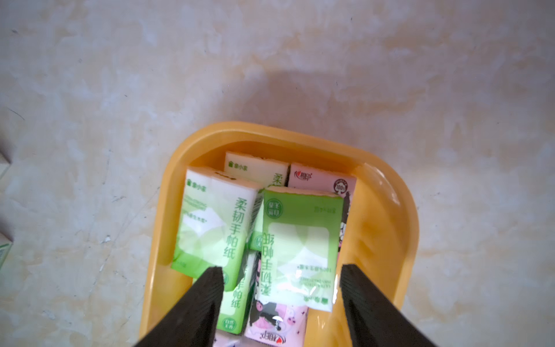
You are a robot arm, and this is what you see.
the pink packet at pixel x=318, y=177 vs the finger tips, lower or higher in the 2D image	higher
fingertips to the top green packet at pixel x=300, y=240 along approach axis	3cm
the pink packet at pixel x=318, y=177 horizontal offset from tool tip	3cm to the right
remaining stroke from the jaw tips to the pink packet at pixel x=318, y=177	7cm
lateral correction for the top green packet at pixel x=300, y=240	right
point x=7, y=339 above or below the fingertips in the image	below
